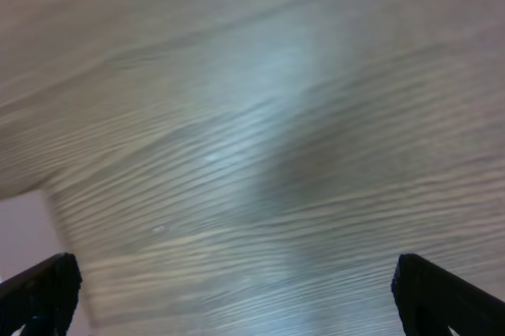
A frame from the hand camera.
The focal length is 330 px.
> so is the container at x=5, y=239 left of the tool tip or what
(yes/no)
yes
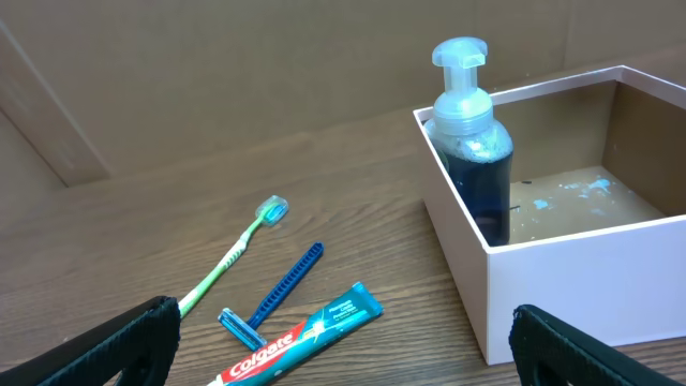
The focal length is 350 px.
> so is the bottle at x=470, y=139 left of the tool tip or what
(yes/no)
no
